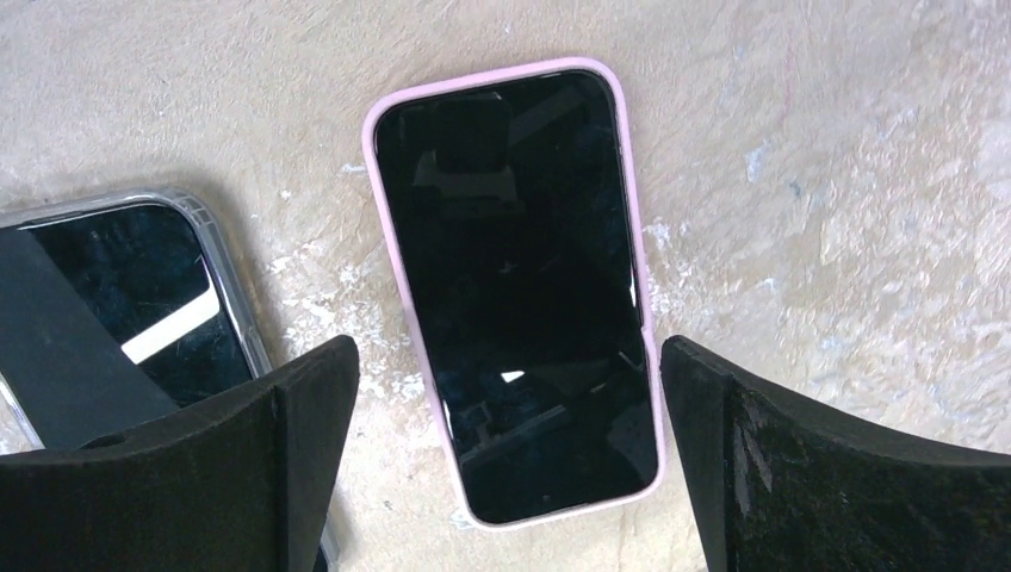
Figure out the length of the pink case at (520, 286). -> 152 millimetres
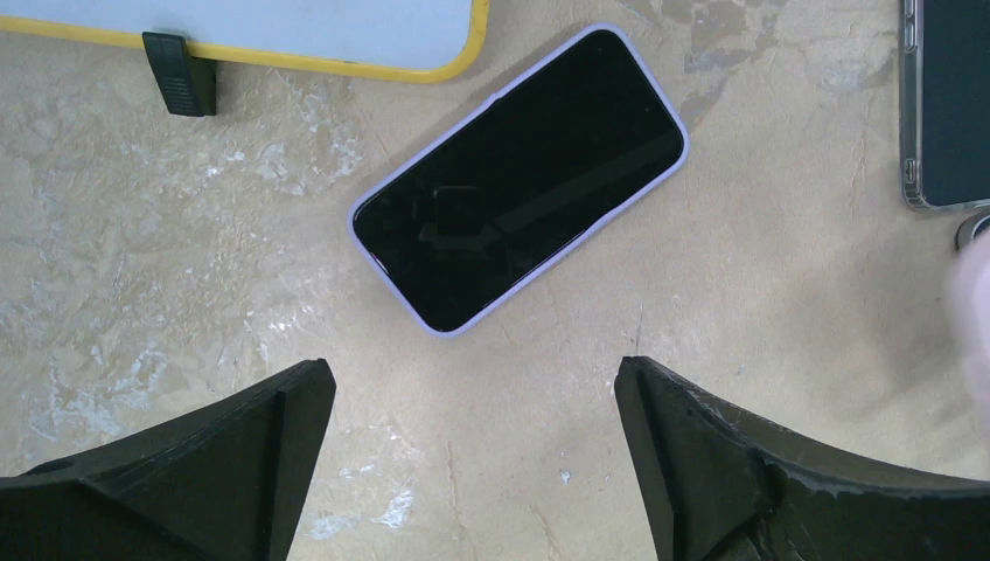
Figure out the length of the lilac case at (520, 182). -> 149 millimetres
